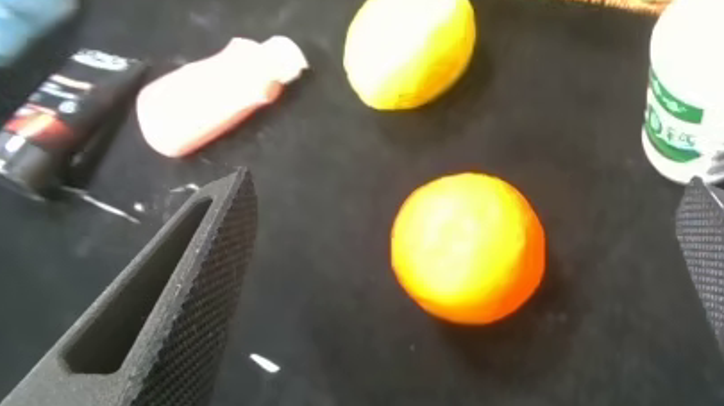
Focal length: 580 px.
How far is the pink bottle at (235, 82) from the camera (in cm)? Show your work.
Actual size ~ 12.1 cm
Edge pixels: (142, 133), (299, 49)
Apparent size = sqrt((299 - 142)**2 + (133 - 49)**2) = 178 px
Depth = focal length * actual size / apparent size = 580 * 12.1 / 178 = 39.4 cm
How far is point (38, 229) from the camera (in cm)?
42.6
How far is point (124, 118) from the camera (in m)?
0.430
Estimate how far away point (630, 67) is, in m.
0.319
